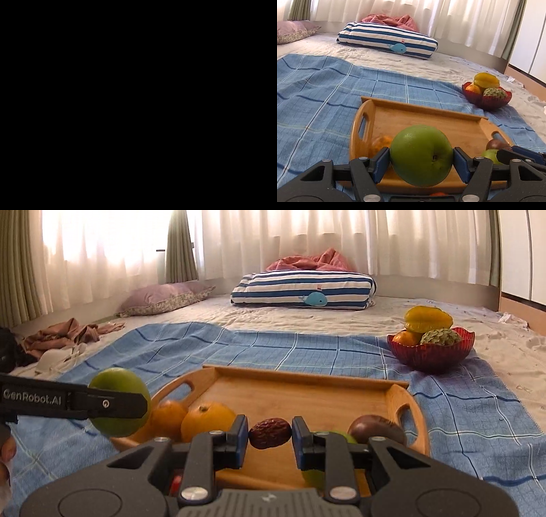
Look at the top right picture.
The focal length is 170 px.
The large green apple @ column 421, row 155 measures 5 centimeters across.
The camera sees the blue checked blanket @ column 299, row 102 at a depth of 33 centimeters.
